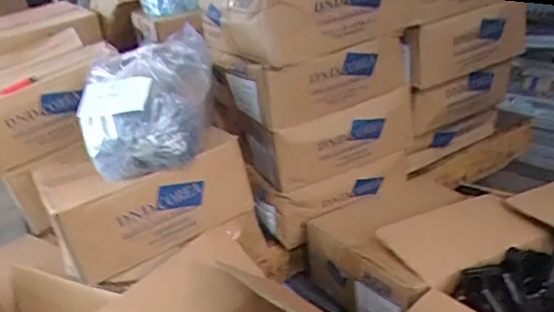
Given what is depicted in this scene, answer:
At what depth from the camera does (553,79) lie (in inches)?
76.77

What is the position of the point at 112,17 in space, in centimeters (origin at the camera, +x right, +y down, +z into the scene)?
(-57.0, -47.9, 188.3)

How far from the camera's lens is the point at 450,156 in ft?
4.190

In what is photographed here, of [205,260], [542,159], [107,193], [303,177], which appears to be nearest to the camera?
[107,193]

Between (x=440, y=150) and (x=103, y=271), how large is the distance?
0.777 meters

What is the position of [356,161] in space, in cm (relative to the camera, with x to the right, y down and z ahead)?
(15.7, 1.2, 107.2)

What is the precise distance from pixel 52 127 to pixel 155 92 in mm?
330

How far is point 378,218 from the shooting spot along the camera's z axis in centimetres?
111.1

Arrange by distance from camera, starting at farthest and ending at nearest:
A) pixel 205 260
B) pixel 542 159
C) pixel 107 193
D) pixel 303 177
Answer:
pixel 542 159 > pixel 303 177 > pixel 205 260 > pixel 107 193

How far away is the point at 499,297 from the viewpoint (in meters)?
0.774

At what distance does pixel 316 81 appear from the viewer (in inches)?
39.27

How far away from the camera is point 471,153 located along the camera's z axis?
129.7 centimetres

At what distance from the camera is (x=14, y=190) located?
3.601ft

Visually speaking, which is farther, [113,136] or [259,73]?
[259,73]

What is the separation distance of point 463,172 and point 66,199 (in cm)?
91.6

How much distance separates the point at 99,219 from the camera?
0.863 m

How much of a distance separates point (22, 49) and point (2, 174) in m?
0.664

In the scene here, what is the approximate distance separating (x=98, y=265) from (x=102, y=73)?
35.4cm

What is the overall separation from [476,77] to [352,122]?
27.8 cm

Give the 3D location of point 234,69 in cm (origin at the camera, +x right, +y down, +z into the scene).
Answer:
(-8.3, -17.0, 106.9)

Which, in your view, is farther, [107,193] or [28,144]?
[28,144]

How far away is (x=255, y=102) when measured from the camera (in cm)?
105.0
